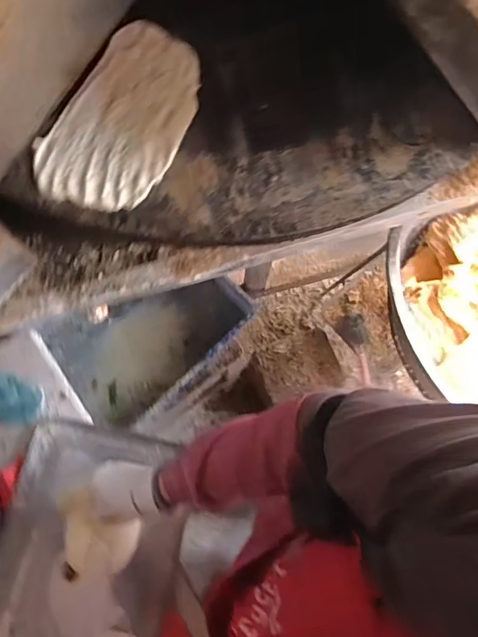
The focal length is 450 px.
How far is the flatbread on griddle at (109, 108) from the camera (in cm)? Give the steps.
Edges: (178, 38), (56, 202)
Real span ≈ 26.1 cm
Span in the image = √((178 - 56)² + (202 - 38)²) = 204 px
Depth = focal length · real span / span in the image = 450 · 26.1 / 204 = 57.6 cm
